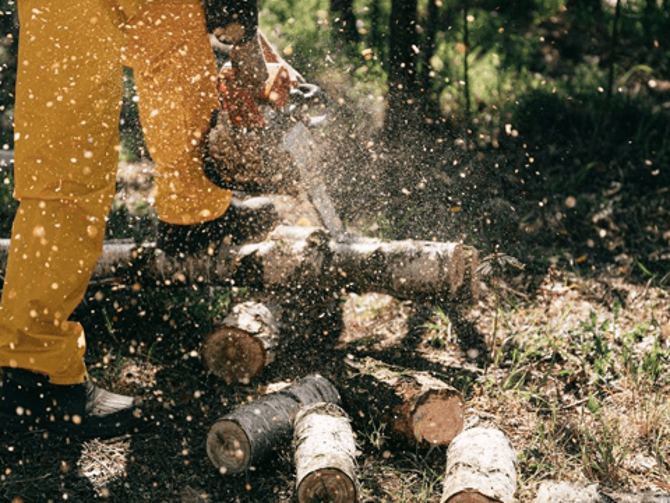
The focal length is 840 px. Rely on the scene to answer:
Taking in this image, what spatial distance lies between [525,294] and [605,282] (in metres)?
0.37

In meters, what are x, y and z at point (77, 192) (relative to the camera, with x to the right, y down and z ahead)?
(-0.75, -0.17, 2.41)

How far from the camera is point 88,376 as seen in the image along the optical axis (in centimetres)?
269

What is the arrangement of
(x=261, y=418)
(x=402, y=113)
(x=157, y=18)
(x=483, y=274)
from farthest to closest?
(x=402, y=113) → (x=483, y=274) → (x=157, y=18) → (x=261, y=418)

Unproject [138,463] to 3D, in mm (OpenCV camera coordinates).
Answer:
(-596, 642, 2533)

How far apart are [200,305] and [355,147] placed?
49.6 inches

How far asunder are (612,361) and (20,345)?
200 cm

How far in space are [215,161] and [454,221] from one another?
1373 mm

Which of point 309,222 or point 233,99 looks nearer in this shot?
point 233,99

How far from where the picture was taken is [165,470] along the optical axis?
250cm

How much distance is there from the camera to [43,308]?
2.44 metres

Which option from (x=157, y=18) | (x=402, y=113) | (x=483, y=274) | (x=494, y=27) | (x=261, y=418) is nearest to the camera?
(x=261, y=418)

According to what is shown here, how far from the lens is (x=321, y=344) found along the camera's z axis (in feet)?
10.4

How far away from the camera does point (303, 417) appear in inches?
96.8

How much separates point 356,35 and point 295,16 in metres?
0.59

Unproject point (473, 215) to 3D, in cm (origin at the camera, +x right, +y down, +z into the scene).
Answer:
(67, -17, 405)

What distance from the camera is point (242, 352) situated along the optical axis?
2.92 m

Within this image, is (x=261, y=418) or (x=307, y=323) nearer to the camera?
(x=261, y=418)

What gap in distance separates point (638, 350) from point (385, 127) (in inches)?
71.5

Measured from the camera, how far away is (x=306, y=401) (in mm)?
2571

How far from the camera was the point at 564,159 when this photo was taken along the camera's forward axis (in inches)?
177

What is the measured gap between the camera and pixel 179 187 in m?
3.14

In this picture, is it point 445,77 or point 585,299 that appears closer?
point 585,299
